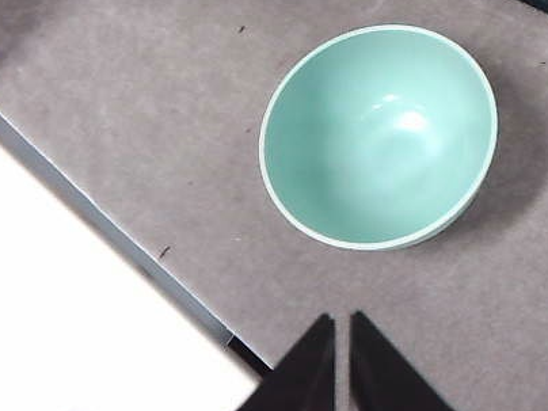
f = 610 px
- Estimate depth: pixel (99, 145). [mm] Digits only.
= 435
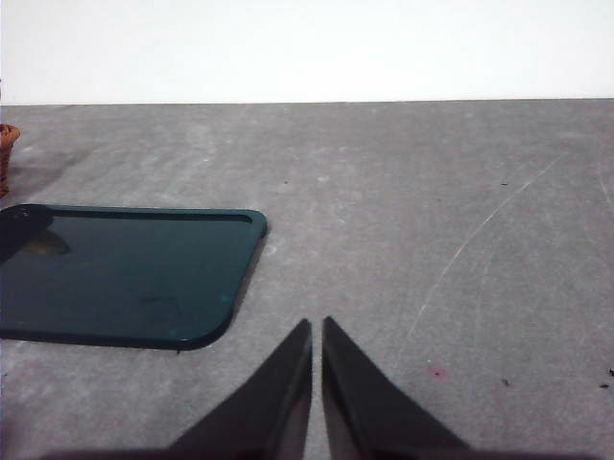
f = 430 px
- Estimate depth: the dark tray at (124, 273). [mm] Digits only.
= 341
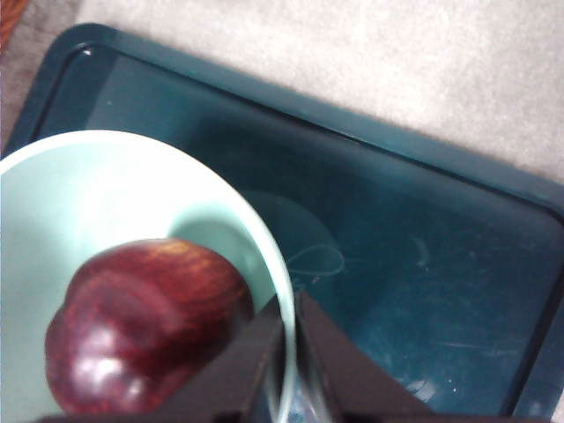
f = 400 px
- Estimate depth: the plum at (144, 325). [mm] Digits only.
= 112
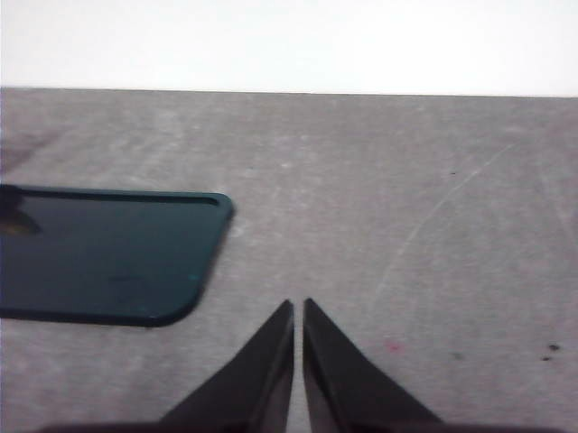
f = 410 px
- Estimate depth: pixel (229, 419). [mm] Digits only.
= 67
